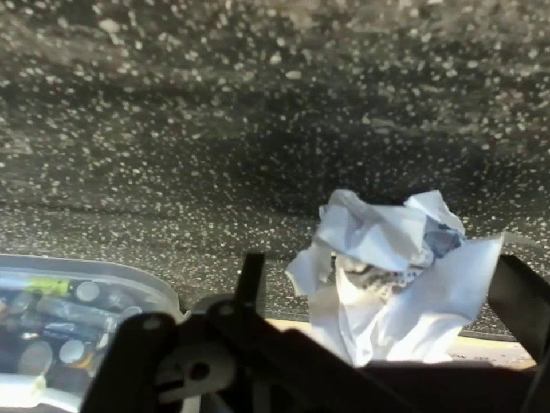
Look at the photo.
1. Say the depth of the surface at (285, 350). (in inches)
3.6
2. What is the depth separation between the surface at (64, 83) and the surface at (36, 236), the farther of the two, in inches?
4.0
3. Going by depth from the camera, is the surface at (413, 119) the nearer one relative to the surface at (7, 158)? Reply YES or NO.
YES
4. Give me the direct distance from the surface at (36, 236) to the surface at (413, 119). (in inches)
7.9
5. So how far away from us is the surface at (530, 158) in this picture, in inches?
5.2
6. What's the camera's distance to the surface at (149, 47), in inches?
4.4
